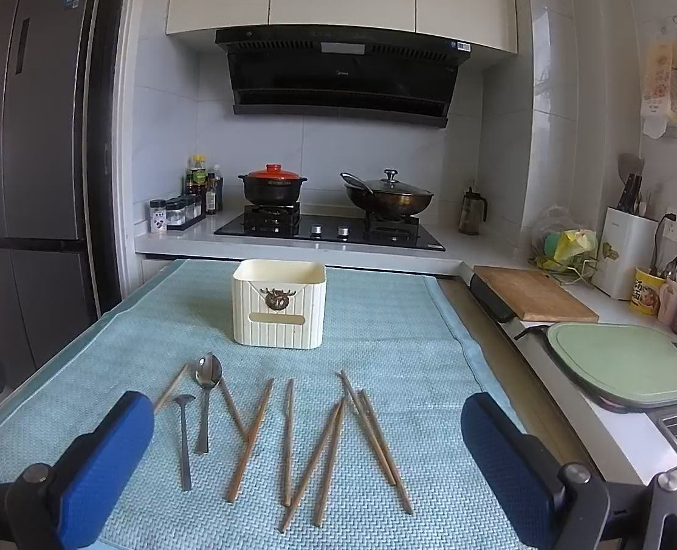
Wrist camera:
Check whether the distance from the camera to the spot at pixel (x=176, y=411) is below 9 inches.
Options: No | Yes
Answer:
No
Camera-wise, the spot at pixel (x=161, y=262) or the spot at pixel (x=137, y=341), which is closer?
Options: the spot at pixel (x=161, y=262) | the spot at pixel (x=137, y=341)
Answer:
the spot at pixel (x=137, y=341)
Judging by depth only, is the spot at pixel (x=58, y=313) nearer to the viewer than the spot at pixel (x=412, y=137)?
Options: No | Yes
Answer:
Yes
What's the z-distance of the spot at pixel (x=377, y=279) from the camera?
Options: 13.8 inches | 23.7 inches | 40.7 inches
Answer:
40.7 inches
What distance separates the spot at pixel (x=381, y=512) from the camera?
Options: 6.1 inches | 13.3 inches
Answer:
13.3 inches
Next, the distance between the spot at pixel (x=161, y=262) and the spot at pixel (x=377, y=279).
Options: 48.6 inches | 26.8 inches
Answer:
26.8 inches
